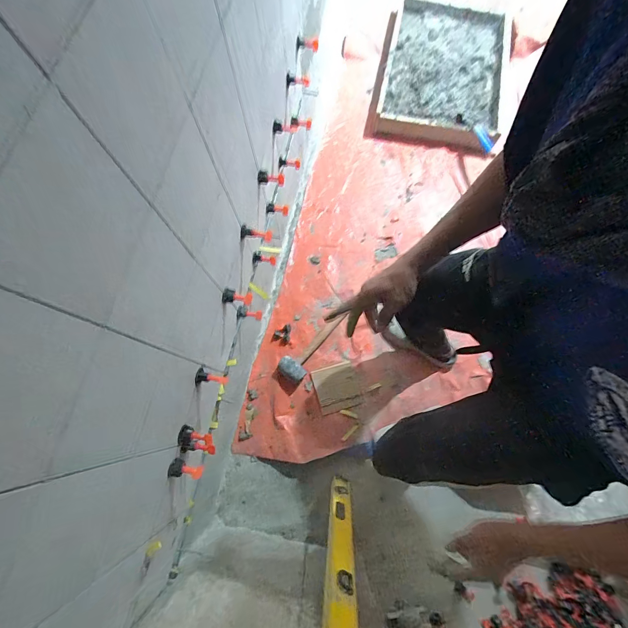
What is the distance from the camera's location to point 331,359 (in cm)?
114.5

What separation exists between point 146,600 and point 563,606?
3.807 feet

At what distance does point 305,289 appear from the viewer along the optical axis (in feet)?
4.043

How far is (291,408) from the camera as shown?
1091 millimetres

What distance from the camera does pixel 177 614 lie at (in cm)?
56.3

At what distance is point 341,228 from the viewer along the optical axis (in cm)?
130.8

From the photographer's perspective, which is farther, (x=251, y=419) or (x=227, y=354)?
(x=251, y=419)

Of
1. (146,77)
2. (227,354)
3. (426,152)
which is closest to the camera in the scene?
(146,77)

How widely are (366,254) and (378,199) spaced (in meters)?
0.268

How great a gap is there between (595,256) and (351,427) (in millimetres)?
848

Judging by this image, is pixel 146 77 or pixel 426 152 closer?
pixel 146 77

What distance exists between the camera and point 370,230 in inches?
51.08

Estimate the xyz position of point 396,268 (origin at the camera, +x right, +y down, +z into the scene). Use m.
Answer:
(0.124, -0.068, 0.476)

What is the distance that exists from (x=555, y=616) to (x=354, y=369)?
0.918 metres

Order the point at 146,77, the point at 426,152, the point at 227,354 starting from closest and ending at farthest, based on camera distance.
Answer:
the point at 146,77 < the point at 227,354 < the point at 426,152

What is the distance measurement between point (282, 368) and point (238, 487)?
40.8 centimetres

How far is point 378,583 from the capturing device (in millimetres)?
967

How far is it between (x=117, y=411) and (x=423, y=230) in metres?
1.211

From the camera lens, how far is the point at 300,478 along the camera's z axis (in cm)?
105.2

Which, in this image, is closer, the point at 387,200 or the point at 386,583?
the point at 386,583

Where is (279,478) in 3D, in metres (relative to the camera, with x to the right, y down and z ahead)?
(-0.115, 0.544, 1.048)

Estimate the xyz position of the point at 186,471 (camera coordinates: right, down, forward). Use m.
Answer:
(-0.229, 0.285, 0.573)

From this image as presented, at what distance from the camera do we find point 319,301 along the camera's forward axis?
3.993 feet
